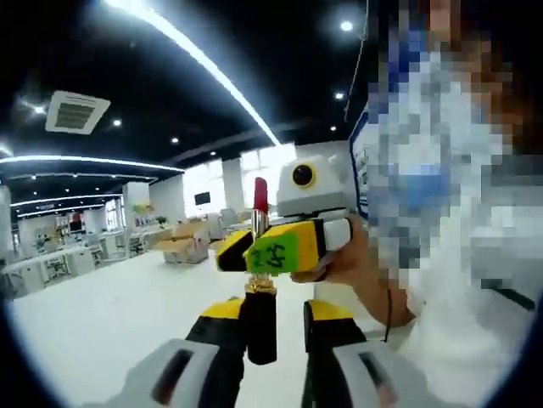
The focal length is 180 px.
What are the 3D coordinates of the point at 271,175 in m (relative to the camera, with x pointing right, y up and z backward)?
(-0.115, 1.141, -5.158)

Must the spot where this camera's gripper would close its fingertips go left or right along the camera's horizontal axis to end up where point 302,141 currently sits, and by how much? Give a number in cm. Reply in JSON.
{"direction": "right", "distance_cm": 81.2}

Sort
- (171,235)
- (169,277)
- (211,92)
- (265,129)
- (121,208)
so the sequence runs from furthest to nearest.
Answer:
1. (121,208)
2. (265,129)
3. (211,92)
4. (171,235)
5. (169,277)

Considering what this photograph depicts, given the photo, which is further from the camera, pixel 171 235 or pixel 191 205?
pixel 191 205

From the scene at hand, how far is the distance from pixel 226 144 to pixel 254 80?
93.64 inches

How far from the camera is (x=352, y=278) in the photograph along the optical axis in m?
0.202

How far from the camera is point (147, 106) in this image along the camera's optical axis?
2107 millimetres

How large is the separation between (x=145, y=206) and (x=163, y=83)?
10.845ft

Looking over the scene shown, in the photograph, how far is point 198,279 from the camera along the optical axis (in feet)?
1.971

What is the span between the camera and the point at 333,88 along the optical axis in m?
2.677

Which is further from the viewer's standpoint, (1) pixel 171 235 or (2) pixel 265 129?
(2) pixel 265 129

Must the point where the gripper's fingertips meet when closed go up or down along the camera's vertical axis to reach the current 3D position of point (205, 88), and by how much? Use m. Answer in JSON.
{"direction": "up", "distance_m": 2.148}

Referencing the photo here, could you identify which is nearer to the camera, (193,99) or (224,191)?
(193,99)

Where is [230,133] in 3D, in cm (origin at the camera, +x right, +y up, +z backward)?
(-117.8, 208.8, -420.7)

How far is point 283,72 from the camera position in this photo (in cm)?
221.8

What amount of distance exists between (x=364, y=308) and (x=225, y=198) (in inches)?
213.61

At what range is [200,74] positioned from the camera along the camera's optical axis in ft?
6.199

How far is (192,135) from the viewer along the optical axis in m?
3.762

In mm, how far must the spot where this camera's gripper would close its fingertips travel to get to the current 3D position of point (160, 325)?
381

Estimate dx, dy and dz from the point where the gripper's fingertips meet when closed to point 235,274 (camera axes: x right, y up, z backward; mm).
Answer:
(-147, -172, -501)

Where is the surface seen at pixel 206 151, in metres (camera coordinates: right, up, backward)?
(-2.012, 1.825, -4.711)

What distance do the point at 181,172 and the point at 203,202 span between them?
1.759 meters

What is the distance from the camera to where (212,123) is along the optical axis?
3498 millimetres

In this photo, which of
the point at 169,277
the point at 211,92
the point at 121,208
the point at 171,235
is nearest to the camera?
the point at 169,277

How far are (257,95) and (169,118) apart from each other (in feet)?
5.986

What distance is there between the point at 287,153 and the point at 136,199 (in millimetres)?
4597

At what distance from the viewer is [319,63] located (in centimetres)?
198.9
